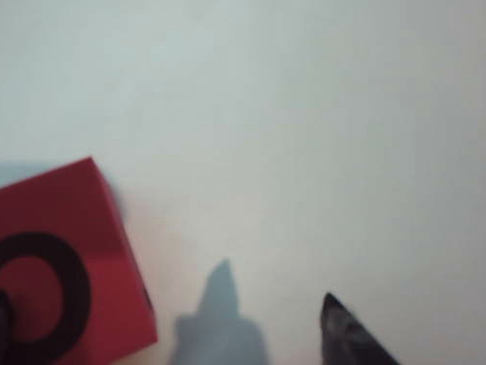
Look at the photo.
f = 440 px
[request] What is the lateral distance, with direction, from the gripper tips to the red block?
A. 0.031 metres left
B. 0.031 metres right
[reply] A.
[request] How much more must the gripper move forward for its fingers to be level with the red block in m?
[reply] 0.017 metres
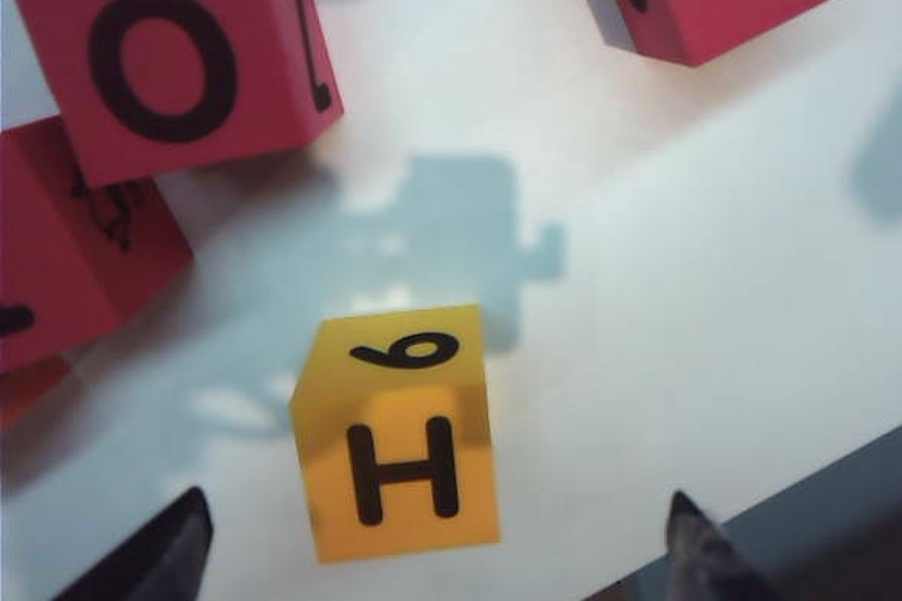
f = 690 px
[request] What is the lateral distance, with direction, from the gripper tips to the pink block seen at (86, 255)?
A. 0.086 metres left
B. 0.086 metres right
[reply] A.
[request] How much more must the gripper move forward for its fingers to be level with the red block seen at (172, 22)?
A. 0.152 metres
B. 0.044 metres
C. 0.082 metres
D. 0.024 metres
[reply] C.
